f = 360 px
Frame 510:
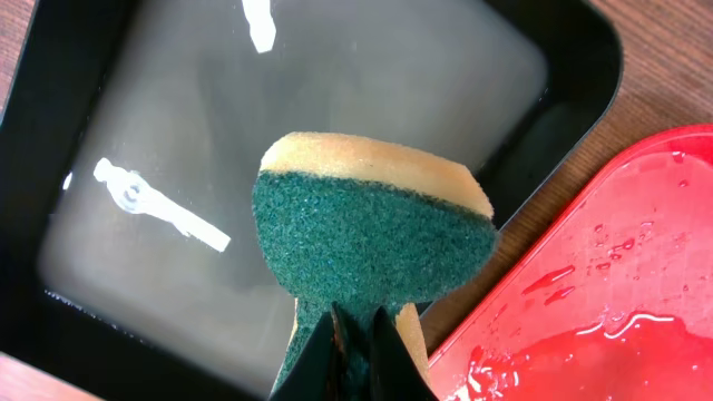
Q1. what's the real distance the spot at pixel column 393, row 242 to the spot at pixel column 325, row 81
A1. approx 108 millimeters

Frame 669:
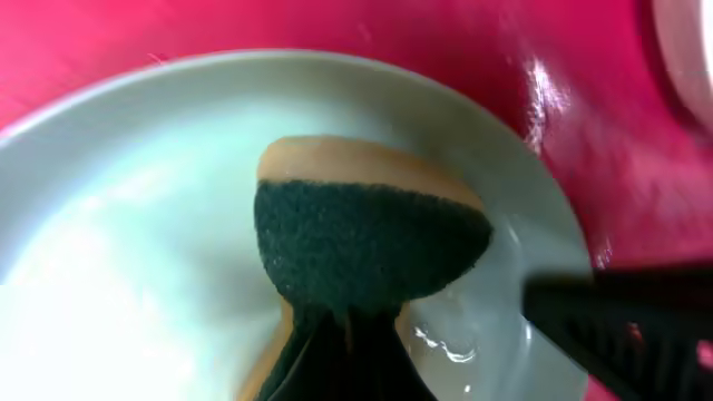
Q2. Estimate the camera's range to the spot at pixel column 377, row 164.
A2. That's 95 millimeters.

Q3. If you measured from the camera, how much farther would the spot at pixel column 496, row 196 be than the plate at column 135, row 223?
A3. Around 26 millimeters deeper.

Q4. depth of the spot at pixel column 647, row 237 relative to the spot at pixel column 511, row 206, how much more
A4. Close to 26 millimeters.

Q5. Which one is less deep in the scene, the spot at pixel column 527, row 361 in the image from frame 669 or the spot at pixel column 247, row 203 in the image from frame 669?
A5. Should be the spot at pixel column 247, row 203 in the image from frame 669.

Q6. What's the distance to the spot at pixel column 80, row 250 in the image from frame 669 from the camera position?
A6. Its depth is about 88 millimeters.

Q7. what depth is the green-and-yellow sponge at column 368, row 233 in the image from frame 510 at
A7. 82 millimeters from the camera.

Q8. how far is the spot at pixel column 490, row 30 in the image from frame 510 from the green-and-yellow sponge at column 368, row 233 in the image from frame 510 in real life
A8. It's about 123 millimeters.

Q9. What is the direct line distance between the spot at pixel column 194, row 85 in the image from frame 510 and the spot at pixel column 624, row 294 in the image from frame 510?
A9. Estimated: 250 millimeters.

